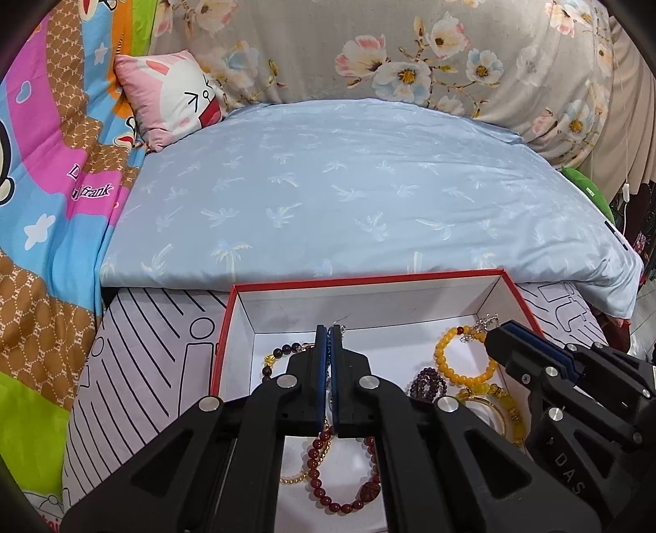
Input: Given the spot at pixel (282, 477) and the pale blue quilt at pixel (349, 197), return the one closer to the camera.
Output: The spot at pixel (282, 477)
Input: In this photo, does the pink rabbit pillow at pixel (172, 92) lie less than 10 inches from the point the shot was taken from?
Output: No
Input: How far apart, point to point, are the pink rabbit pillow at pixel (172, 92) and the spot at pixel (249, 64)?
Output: 12.4 inches
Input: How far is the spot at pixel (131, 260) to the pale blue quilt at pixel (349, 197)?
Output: 11.0 inches
